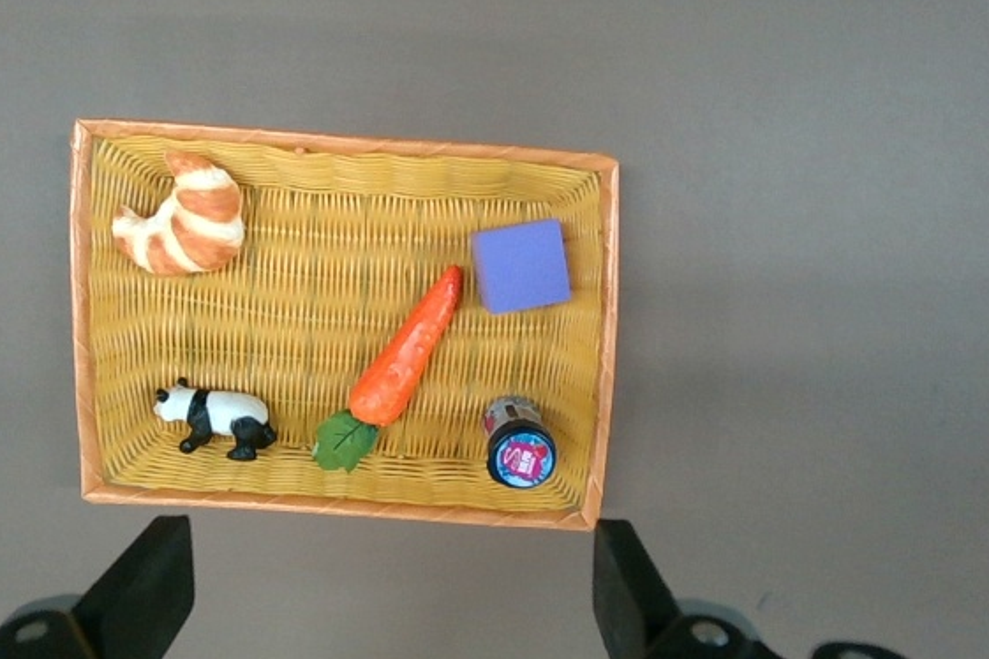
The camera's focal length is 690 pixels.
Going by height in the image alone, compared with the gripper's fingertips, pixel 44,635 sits lower.
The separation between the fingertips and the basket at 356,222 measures 0.412 m.
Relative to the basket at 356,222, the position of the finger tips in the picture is lower.
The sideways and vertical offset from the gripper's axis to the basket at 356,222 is 0.054 m left and 0.091 m up.
